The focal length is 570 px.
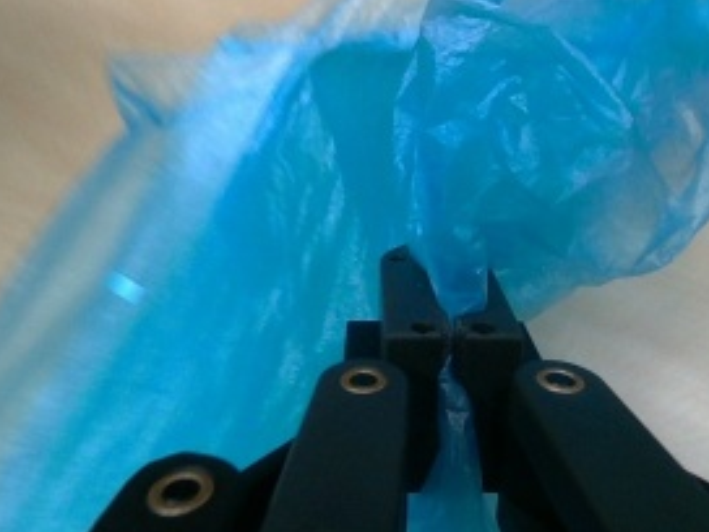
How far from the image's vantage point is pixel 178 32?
0.251 m

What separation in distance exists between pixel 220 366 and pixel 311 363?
0.095ft

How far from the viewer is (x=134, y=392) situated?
0.171 meters

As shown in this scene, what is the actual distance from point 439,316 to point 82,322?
0.462 feet

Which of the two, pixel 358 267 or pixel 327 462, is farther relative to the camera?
pixel 358 267

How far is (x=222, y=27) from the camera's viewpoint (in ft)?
0.815

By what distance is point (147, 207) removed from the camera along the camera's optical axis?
0.671 feet

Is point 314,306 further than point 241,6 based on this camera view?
No

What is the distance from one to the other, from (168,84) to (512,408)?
0.689ft

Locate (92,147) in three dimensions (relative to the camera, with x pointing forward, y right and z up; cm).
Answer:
(22.3, -10.2, 4.6)

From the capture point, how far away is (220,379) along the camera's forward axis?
16.8cm

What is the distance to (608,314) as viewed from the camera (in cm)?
15.8

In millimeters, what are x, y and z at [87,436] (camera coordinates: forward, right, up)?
(166, -77, -50)

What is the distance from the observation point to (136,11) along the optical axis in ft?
0.865

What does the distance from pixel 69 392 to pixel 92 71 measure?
0.145 m

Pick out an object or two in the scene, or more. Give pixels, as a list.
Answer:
- blue plastic bag (551, 123)

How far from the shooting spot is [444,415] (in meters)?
0.082

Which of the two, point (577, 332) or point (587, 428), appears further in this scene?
point (577, 332)
